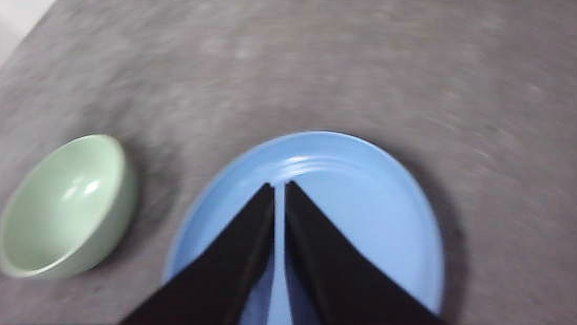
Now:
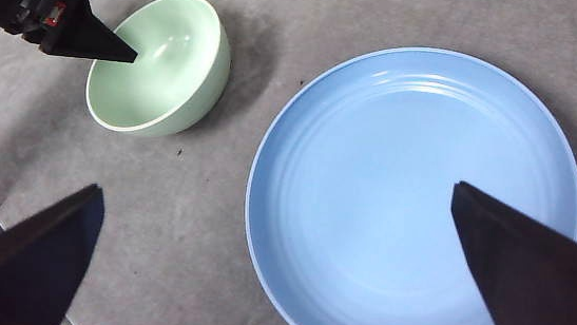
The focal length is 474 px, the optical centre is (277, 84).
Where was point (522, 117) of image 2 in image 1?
[379, 171]
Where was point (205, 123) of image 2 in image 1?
[119, 254]
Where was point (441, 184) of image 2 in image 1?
hidden
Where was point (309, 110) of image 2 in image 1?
[212, 211]
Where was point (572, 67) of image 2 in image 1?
[409, 124]
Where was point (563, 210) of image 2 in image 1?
[424, 237]
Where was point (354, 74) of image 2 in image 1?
[246, 170]
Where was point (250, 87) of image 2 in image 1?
[159, 207]
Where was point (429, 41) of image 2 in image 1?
[303, 130]
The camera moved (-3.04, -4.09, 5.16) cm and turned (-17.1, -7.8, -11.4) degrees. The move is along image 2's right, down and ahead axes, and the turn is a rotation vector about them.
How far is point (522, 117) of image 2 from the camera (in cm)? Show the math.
In image 1: (379, 171)
Lens distortion: small
Corrected for the turn = (379, 171) rotated by (17.1, 7.8, 11.4) degrees = (441, 55)
Disparity in x = 441 - 522 = -81 px
Pixels from centre = 441 - 277 = 164 px
Depth = (focal length * move right - pixels from centre * move ahead) / disparity = (474 * (-3.04) - 164 * 5.16) / (-81) = (-1440.96 - 846.24) / (-81) = -2287.2 / (-81) = 28.2 cm
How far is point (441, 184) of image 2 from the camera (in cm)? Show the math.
In image 1: hidden, so can't triangulate
Depth ~ 30.0 cm
